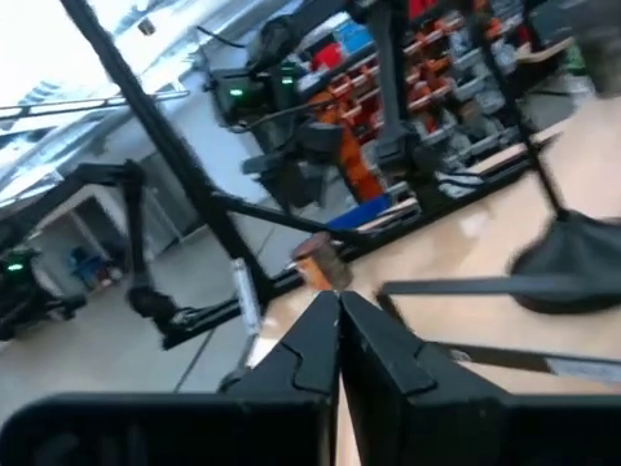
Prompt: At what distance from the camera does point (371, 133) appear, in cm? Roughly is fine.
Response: 294 centimeters

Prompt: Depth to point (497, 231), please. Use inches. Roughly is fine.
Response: 12 inches

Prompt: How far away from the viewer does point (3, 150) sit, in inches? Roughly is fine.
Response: 176 inches

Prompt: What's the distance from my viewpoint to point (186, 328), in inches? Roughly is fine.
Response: 38 inches

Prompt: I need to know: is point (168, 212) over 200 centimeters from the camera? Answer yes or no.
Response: yes

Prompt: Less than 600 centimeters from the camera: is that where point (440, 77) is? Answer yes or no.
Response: yes

